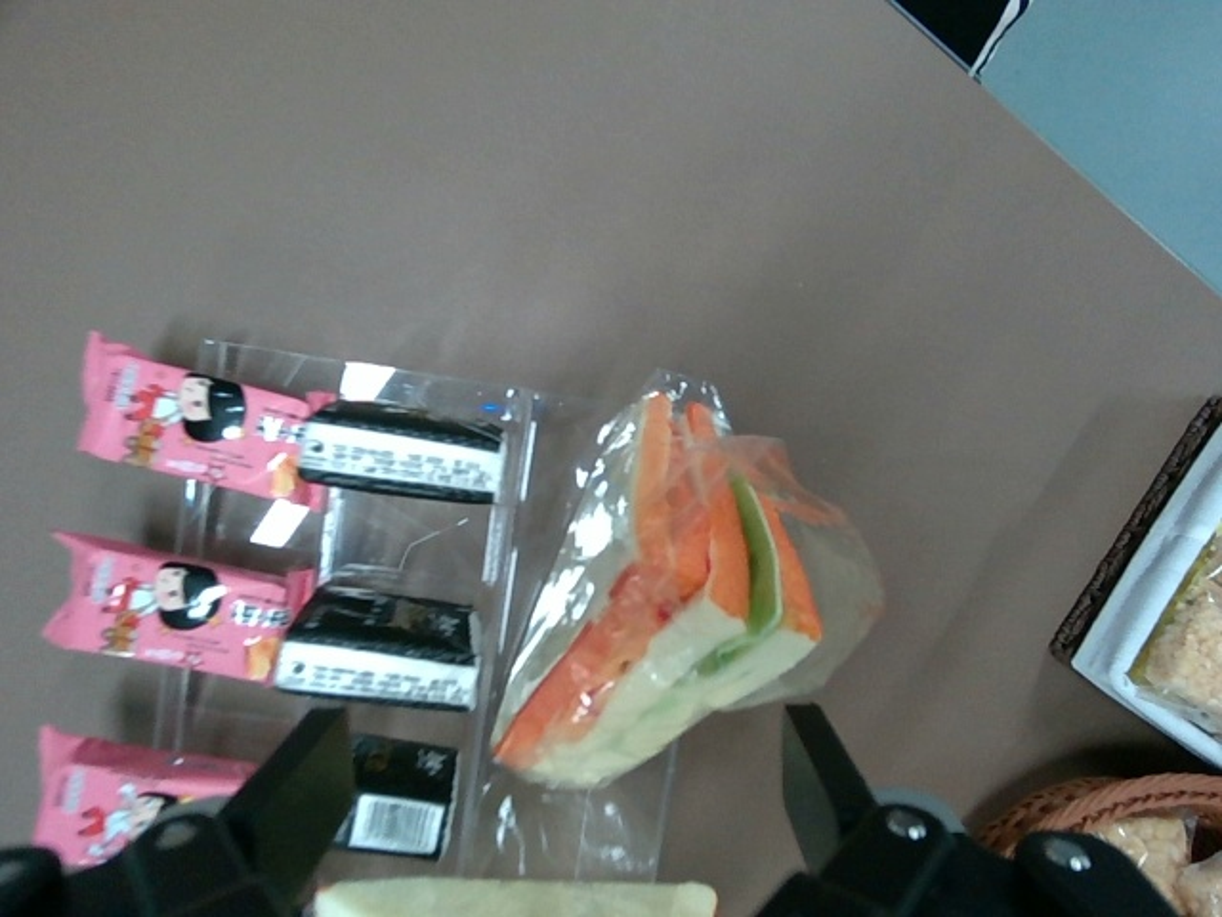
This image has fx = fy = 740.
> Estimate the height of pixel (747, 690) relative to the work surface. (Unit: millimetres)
Roughly 239 mm.
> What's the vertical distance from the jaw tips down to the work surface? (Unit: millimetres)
Roughly 272 mm.
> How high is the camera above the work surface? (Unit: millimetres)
Roughly 422 mm.
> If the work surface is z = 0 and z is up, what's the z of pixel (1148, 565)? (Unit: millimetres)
Roughly 28 mm.
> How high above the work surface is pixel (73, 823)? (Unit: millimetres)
Roughly 69 mm.
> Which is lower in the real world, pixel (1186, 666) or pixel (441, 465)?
Pixel (1186, 666).
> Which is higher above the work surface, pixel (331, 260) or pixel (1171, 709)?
Pixel (1171, 709).
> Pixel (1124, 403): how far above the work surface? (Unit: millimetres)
Roughly 0 mm.
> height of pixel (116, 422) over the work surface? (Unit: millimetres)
Roughly 68 mm.
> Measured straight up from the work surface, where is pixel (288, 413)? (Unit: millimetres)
Roughly 66 mm.
